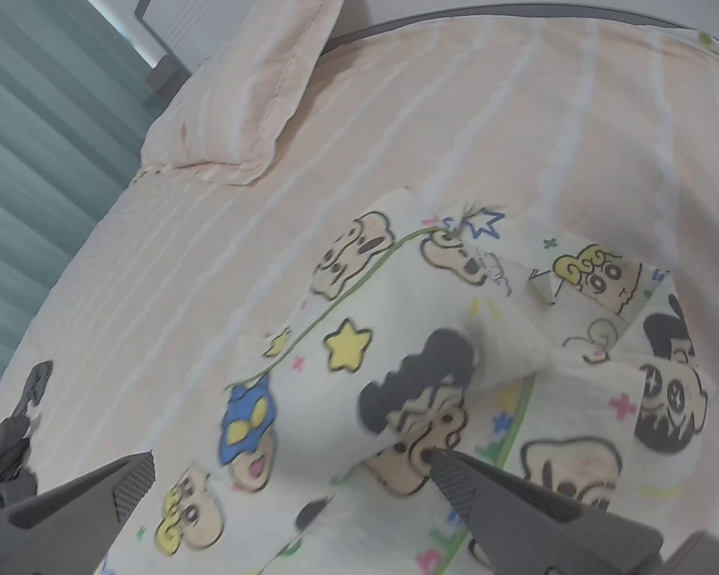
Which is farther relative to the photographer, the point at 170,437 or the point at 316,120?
the point at 316,120

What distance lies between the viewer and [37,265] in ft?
2.65

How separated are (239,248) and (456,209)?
190 millimetres

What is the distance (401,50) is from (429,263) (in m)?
0.45

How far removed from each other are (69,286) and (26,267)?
2.346 feet

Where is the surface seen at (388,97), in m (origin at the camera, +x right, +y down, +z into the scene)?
(0.042, -0.220, 0.319)

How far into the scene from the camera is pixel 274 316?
0.20 metres

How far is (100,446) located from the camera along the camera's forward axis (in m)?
0.19

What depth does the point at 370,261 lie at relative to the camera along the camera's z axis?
122mm

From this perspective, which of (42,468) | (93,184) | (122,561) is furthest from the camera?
(93,184)

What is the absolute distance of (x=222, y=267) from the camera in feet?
0.84

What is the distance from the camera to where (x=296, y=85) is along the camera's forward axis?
1.192 feet

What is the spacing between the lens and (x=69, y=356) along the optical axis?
0.32m

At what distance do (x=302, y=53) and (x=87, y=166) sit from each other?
48.75 inches

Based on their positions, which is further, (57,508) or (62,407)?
(62,407)

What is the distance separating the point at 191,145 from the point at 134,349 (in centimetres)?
33.8

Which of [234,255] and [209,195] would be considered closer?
[234,255]

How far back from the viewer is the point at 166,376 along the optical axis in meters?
0.21

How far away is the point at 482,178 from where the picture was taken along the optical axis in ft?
0.67

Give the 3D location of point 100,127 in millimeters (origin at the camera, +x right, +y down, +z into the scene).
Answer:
(-1097, -762, 898)

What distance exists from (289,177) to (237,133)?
0.12 m

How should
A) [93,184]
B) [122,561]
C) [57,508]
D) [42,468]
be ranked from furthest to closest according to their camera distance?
[93,184] → [42,468] → [122,561] → [57,508]

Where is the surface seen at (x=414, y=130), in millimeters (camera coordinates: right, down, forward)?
(56, -145, 265)
